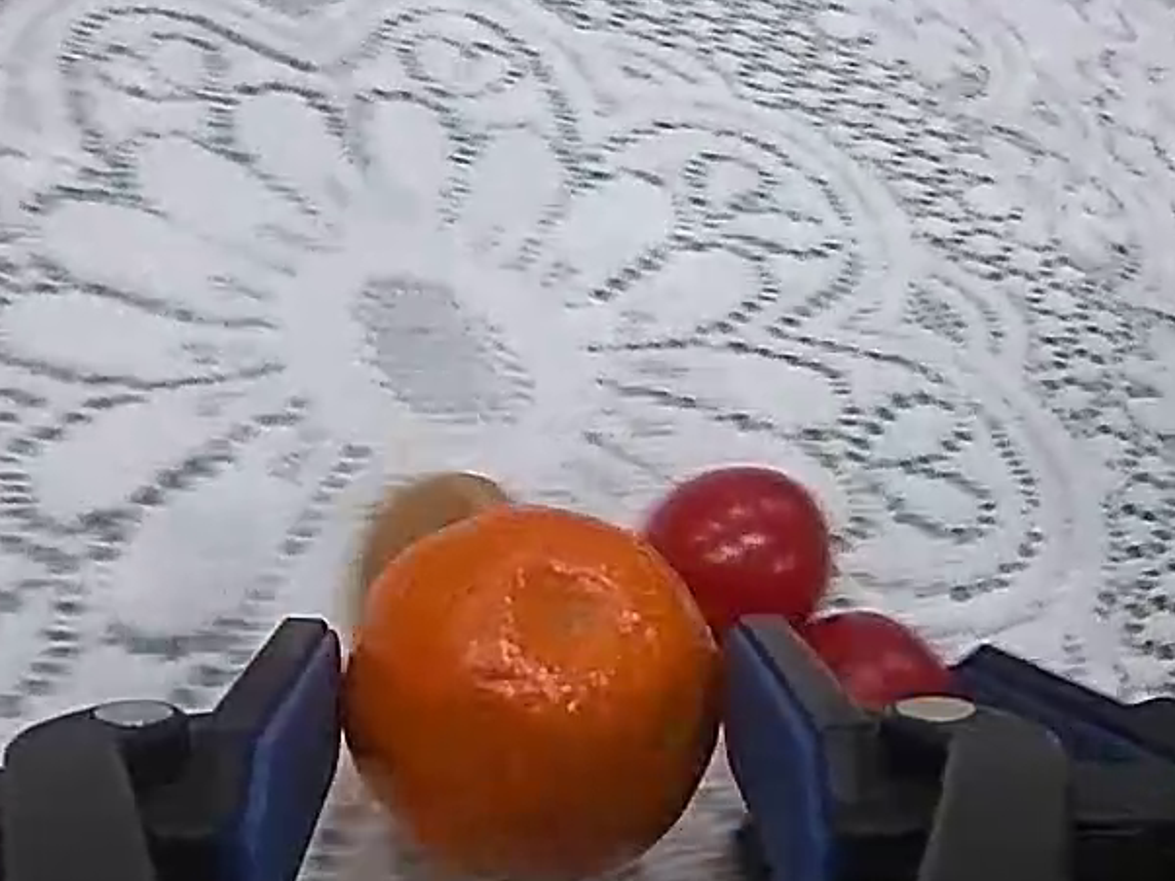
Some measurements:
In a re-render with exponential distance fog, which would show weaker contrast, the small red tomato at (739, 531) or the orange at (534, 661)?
The small red tomato

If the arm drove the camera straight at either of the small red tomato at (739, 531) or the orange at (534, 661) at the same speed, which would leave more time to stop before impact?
The small red tomato

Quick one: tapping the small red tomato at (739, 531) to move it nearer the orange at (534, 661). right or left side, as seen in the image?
Right

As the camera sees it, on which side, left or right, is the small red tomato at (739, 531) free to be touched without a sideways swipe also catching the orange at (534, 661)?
Right

